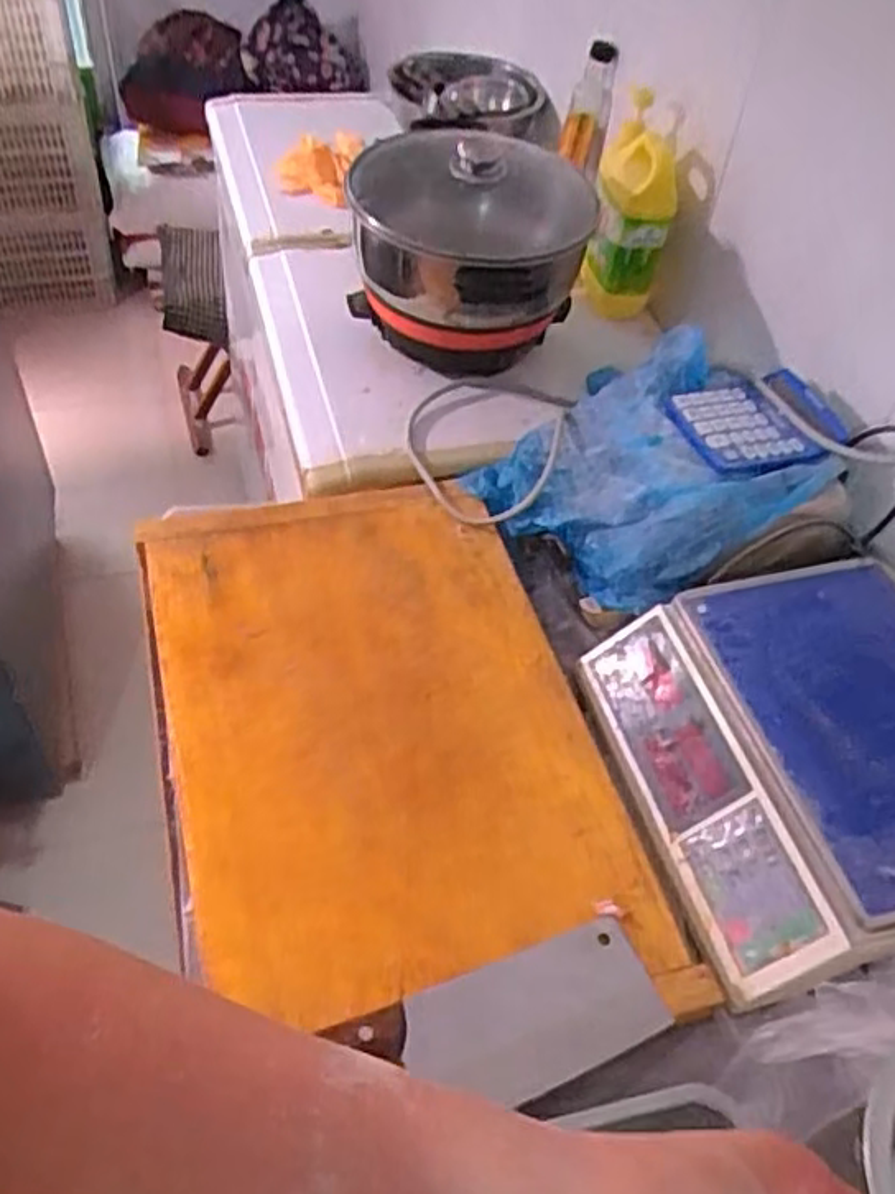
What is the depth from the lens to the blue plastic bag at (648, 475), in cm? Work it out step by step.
Edges: (475, 497), (700, 332)
Physical size parallel to the image plane ≈ 28.6 cm
Size in pixels = sqrt((700 - 475)^2 + (497 - 332)^2) = 279 px
Focal length ≈ 950 px
Distance from the camera = focal length * physical size / size in pixels = 950 * 28.6 / 279 = 97.4 cm
